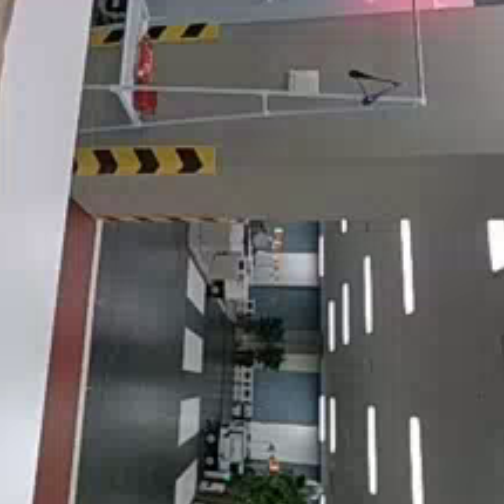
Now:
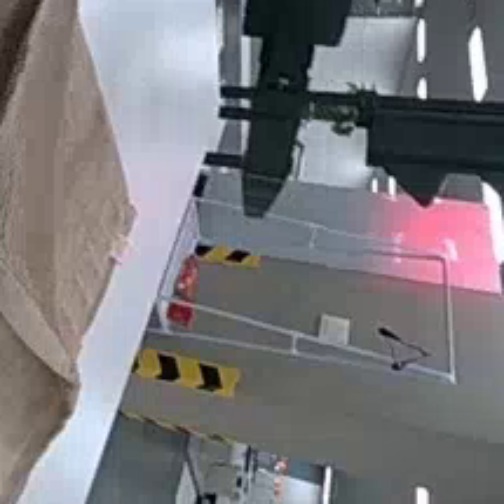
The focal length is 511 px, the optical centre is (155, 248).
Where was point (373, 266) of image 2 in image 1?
[338, 7]
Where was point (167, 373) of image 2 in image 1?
[147, 166]
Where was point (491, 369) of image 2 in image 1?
[462, 85]
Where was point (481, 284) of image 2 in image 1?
[454, 2]
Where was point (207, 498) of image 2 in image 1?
[215, 285]
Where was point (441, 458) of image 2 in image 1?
[418, 183]
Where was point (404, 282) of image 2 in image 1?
[371, 16]
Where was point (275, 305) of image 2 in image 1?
[241, 72]
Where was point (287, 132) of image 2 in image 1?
out of view
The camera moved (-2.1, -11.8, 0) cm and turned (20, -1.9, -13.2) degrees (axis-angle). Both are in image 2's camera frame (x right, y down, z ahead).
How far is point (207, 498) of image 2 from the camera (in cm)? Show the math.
Match in image 1: (215, 285)
Lens distortion: small
With the camera's turn undone = (215, 285) rotated by (-20, 1.9, 13.2) degrees = (206, 493)
Parallax in y = 493 − 498 = -5 px, too small to triangulate
Depth ≈ 819.3 cm
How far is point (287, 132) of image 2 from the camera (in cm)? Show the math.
Match in image 1: out of view, so can't triangulate
Depth ≈ 26.5 cm
